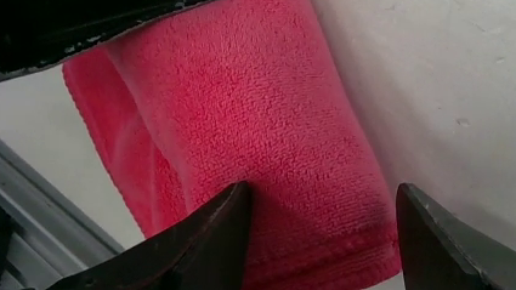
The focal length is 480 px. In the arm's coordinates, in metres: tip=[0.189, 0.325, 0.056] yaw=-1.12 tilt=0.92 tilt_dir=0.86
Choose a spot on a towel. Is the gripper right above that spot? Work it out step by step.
Towel: pixel (224, 94)
Spot straight below the gripper: (322, 194)
Offset right in the image ≈ -0.034 m
Offset up in the image ≈ 0.032 m
Image right, in the arm's axes = (cos(yaw), sin(yaw)) = (cos(-1.12), sin(-1.12)) = (0.436, -0.900)
Image up, in the arm's axes = (-sin(yaw), cos(yaw)) = (0.900, 0.436)
Move = offset right * image right + offset up * image up = -0.034 * (0.436, -0.900) + 0.032 * (0.900, 0.436) = (0.014, 0.045) m
Goal = tip + move = (0.189, 0.325) + (0.014, 0.045) = (0.203, 0.370) m
Length of the move = sqrt(0.014^2 + 0.045^2) = 0.047 m
Lined up (within 0.02 m)? 0.047 >= 0.02, so no
